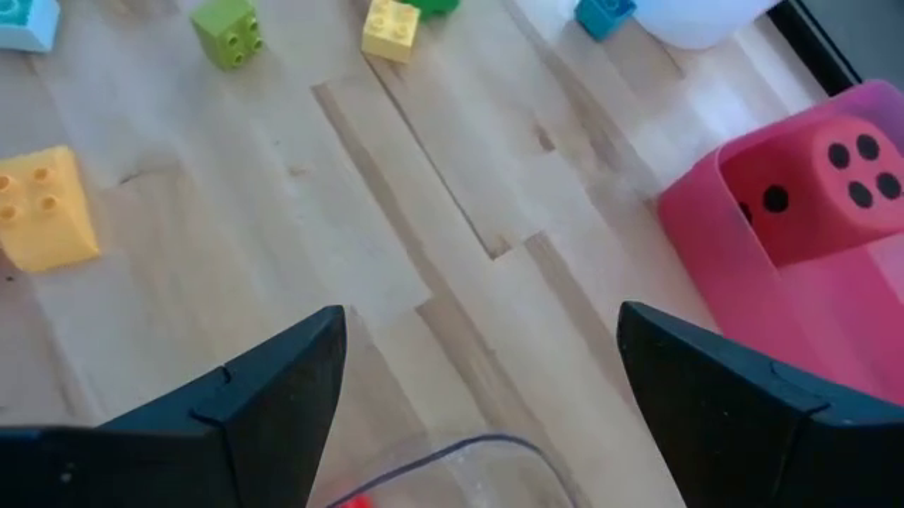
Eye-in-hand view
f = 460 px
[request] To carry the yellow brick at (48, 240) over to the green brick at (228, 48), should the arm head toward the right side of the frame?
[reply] yes
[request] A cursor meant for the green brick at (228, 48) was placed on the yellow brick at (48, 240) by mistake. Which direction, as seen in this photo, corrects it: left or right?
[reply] right
